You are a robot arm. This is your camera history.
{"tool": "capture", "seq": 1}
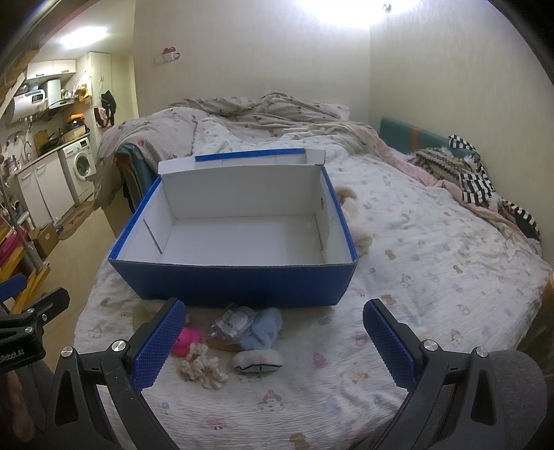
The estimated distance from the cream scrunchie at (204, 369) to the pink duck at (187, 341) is 4 cm.
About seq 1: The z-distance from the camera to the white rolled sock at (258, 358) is 22 cm.
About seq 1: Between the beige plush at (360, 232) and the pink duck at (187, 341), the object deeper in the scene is the beige plush.
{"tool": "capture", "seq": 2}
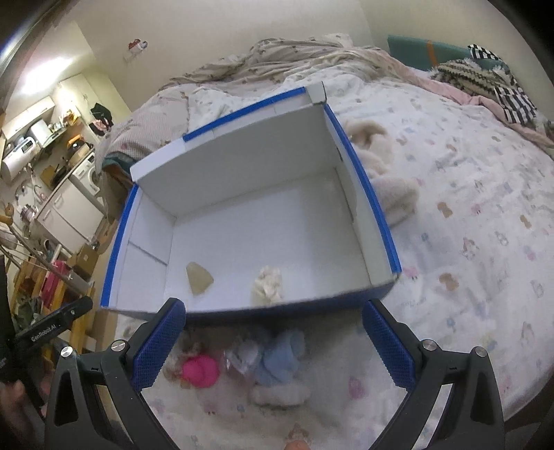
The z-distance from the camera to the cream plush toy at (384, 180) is 25 cm.
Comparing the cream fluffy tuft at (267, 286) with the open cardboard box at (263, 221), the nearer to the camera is the cream fluffy tuft.
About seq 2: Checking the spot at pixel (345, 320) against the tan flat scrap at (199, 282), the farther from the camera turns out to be the tan flat scrap at (199, 282).
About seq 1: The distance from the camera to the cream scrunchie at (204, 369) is 22 cm.
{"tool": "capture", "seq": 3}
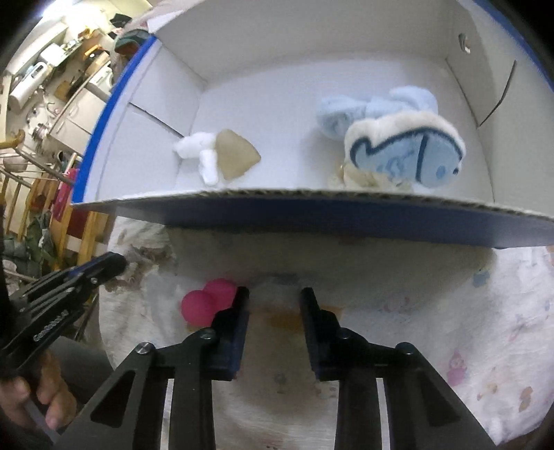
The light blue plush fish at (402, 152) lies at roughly 8 cm from the camera.
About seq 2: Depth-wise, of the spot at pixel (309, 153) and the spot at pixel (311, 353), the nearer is the spot at pixel (311, 353).
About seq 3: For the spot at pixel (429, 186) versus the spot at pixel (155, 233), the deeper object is the spot at pixel (155, 233).
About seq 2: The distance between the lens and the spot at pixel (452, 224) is 22 cm.
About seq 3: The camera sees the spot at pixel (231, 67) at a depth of 21 cm.
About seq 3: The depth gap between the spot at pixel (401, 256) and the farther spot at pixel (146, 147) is 4 cm.
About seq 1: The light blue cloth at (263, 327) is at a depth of 25 cm.
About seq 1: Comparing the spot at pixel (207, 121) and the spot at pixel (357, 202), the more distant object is the spot at pixel (207, 121).
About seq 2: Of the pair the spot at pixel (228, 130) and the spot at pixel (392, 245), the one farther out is the spot at pixel (228, 130).
